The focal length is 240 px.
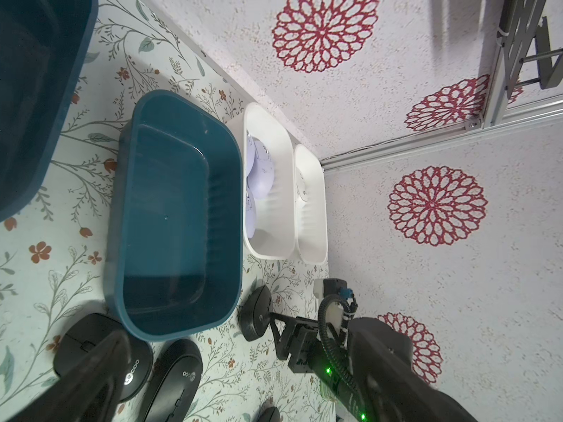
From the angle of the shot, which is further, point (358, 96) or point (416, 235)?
point (416, 235)

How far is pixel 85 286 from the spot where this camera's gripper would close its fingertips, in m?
0.212

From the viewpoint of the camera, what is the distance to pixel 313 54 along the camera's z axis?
0.470m

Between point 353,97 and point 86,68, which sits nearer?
point 86,68

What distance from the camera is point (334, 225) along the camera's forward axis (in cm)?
86.1

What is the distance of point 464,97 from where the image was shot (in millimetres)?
621

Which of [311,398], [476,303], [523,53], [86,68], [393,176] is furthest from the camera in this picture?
[393,176]

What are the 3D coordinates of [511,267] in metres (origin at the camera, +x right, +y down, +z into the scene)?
(0.522, 0.122, 0.644)

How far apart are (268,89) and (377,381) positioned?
1.844 feet

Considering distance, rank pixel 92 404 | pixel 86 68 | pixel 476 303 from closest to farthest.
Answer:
pixel 92 404 < pixel 86 68 < pixel 476 303

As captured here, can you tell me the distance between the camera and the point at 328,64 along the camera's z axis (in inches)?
19.53

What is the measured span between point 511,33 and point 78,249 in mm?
643

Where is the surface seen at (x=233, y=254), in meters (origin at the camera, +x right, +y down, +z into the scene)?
(-0.069, 0.056, 0.321)

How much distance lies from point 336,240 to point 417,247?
0.743ft

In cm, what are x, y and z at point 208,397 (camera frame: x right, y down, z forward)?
(-10.6, 25.1, 32.6)

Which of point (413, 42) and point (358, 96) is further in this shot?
point (358, 96)

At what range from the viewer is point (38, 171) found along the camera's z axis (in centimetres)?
13.9

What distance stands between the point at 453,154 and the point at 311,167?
1.353 feet

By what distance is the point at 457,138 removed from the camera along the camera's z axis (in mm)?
717

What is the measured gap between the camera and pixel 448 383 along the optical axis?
0.659 meters

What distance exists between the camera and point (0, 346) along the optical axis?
0.151 meters

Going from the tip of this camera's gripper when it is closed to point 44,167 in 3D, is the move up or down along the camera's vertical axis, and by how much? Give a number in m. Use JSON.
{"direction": "up", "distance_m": 0.079}

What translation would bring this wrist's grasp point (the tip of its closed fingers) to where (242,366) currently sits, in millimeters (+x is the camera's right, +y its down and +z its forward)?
(-53, 196, 299)

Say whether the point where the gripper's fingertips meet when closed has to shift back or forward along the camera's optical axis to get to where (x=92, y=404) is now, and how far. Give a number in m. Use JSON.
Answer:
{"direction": "back", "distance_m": 0.040}

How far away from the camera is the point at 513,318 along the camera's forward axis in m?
0.629

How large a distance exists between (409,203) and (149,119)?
730 millimetres

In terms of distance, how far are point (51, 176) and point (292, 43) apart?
43.0cm
